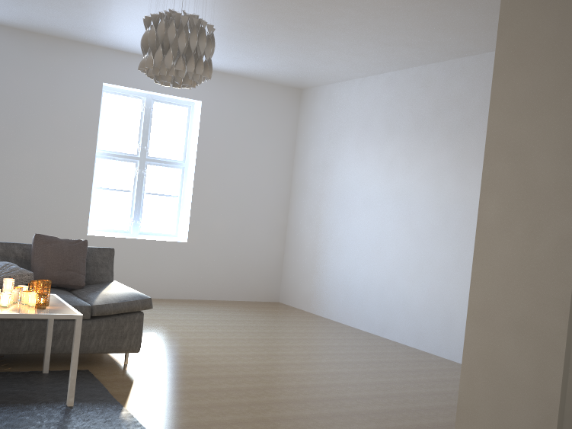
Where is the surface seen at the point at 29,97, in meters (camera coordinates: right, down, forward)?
(-2.72, -1.24, 7.13)

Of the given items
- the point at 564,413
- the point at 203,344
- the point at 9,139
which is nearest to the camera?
the point at 564,413

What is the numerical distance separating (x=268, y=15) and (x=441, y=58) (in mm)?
1830

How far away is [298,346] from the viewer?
6.01 m

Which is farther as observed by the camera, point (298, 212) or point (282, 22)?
point (298, 212)

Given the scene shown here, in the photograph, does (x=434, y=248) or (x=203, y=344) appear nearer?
(x=203, y=344)

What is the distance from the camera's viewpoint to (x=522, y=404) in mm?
761

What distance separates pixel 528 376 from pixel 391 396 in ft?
13.2

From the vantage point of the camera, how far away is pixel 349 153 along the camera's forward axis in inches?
306

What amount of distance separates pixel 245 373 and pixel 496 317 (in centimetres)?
416

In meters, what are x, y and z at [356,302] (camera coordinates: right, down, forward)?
(0.77, 0.96, 7.40)

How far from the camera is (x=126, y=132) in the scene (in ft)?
26.1

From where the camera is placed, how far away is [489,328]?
813 mm

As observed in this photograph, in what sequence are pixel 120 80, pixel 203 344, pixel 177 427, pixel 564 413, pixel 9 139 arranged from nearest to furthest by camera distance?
1. pixel 564 413
2. pixel 177 427
3. pixel 203 344
4. pixel 9 139
5. pixel 120 80

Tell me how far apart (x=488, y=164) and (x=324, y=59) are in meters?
6.33

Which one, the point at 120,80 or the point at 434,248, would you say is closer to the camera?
the point at 434,248

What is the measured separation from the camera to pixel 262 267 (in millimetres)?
8671

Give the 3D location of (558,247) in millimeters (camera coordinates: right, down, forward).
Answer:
(297, 36, 741)

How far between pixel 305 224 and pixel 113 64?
2.97 meters

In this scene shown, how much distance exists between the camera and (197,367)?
4.83 m

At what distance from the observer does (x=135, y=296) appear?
4.70m

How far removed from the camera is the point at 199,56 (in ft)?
11.0

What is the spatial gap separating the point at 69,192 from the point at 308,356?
11.2 feet
